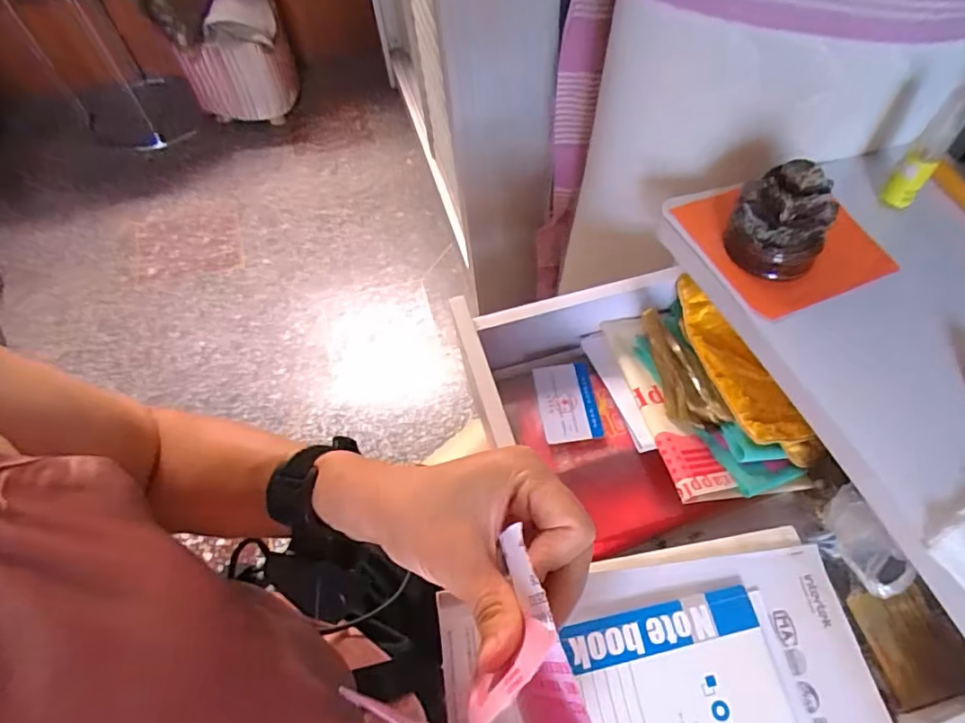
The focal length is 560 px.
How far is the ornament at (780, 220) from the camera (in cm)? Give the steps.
Edges: (808, 159), (756, 276)
Physical size ≈ 10.8 cm
Apparent size = √((808 − 756)² + (276 − 159)²) = 128 px
Distance from the camera = focal length × physical size ÷ apparent size = 560 × 10.8 ÷ 128 = 47.2 cm
